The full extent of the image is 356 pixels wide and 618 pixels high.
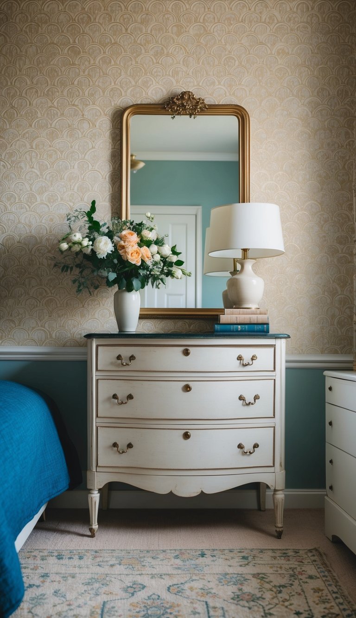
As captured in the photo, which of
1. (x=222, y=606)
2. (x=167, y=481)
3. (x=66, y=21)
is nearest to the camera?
(x=222, y=606)

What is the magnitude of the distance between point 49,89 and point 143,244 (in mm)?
1097

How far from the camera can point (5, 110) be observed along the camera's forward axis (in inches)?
102

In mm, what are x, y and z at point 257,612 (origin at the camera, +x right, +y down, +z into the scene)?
(273, 1034, 1569)

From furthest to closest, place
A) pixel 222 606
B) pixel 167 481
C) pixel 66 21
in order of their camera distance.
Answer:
pixel 66 21
pixel 167 481
pixel 222 606

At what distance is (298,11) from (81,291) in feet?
6.51

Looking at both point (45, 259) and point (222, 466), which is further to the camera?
point (45, 259)

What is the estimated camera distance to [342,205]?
8.49ft

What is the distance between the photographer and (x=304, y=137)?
102 inches

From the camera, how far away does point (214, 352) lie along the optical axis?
207cm

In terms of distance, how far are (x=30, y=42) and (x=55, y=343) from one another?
5.53 ft

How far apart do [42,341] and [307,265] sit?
5.07ft

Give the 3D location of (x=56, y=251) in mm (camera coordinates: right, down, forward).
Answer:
(-680, -325, 2580)

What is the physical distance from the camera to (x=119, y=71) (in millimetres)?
2566

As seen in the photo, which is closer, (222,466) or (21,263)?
(222,466)

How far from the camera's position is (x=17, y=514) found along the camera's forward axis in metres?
1.51

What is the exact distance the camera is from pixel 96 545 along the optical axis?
6.74 feet

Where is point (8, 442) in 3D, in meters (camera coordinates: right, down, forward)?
(-0.57, 0.45, 1.55)

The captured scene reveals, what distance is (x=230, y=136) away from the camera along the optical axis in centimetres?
257

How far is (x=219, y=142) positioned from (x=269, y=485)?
5.95ft

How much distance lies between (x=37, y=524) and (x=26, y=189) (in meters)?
1.78

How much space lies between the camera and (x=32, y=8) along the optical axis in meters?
2.57
